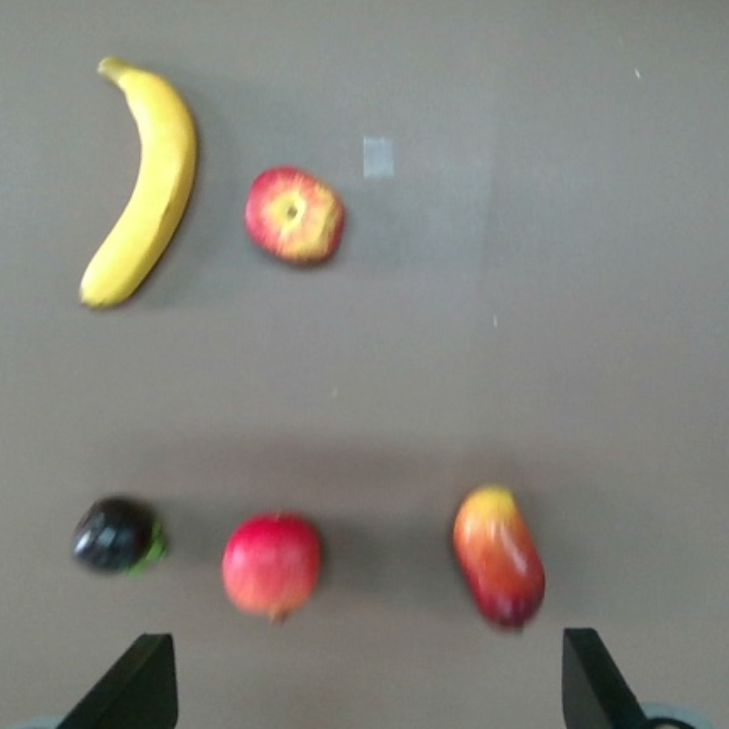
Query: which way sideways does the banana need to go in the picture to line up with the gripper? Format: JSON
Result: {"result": "right"}
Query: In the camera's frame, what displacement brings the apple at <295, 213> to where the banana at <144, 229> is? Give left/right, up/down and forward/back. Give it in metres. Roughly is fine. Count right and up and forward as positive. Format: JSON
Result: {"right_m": -0.12, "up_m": 0.00, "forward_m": 0.02}
